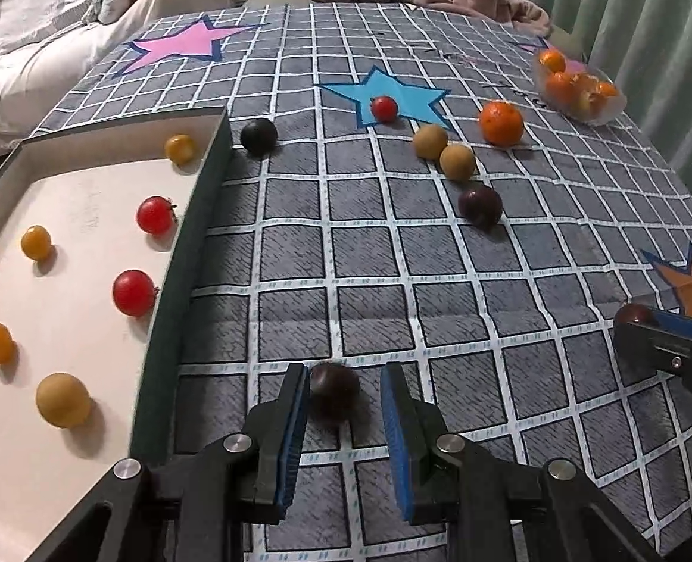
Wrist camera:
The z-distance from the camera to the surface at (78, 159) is 23.0cm.
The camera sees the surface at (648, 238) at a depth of 23.1cm.
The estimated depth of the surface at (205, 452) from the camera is 7.3cm.
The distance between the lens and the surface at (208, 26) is 43.7cm.
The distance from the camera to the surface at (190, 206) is 17.0cm.
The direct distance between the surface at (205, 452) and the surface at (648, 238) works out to 33.6cm.
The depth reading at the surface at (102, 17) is 73.6cm.
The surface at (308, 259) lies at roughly 19.5cm from the camera.
